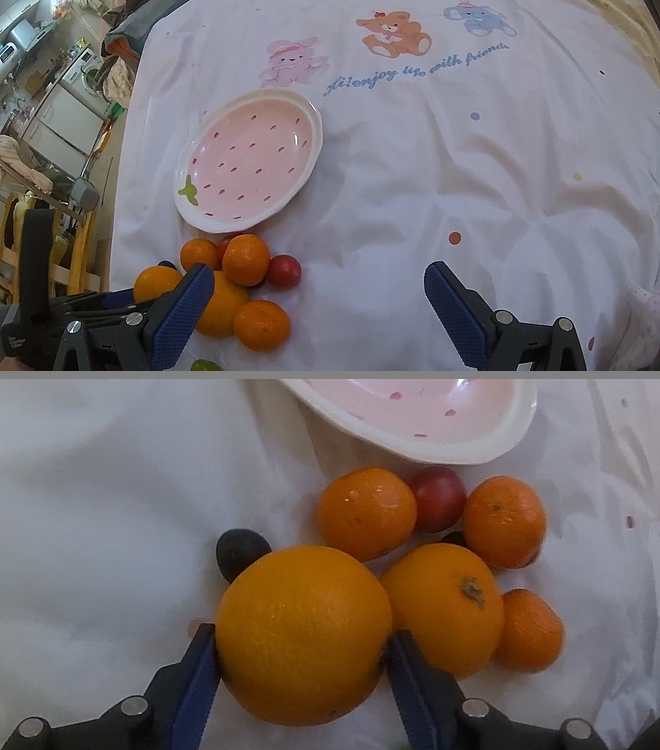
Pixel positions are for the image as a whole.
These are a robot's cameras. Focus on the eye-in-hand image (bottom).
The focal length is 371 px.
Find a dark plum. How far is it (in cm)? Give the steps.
Position in the image: (239, 554)
Edge pixels: (217, 566), (258, 533)
Span in pixels = √((258 - 217)² + (566 - 533)²) = 53 px
True span ≈ 2.0 cm
Depth = focal length · true span / span in pixels = 371 · 2.0 / 53 = 14.0 cm
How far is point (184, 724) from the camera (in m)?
0.077
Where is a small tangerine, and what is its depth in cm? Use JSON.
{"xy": [530, 632], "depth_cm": 14.4}
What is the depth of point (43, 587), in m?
0.120
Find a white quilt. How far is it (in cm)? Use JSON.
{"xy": [74, 494], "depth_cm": 12.8}
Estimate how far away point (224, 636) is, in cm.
10.7
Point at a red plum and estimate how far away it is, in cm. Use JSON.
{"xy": [437, 499], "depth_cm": 16.4}
